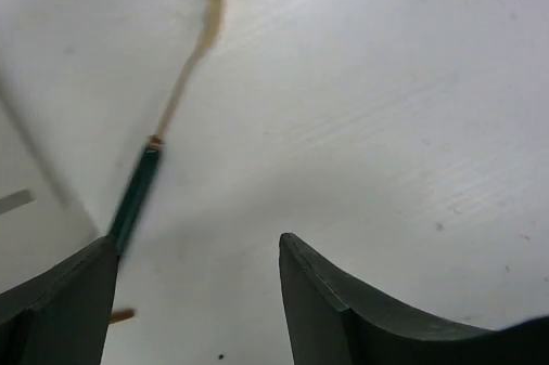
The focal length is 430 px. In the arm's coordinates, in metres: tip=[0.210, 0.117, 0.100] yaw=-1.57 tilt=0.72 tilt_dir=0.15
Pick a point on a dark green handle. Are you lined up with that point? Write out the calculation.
Dark green handle: at (143, 174)
Spot straight below the gripper: (222, 204)
Offset right in the picture: about -0.038 m
Offset up in the picture: about 0.016 m
Picture right, in the arm's axes = (cos(yaw), sin(yaw)) = (cos(-1.57), sin(-1.57)) = (0.001, -1.000)
Picture up, in the arm's axes = (-sin(yaw), cos(yaw)) = (1.000, 0.001)
Move = offset right * picture right + offset up * picture up = -0.038 * (0.001, -1.000) + 0.016 * (1.000, 0.001) = (0.016, 0.038) m
New position = tip + move = (0.210, 0.117) + (0.016, 0.038) = (0.226, 0.155) m
Length of the move = sqrt(0.016^2 + 0.038^2) = 0.041 m
Lined up (within 0.02 m)? 0.041 >= 0.02, so no
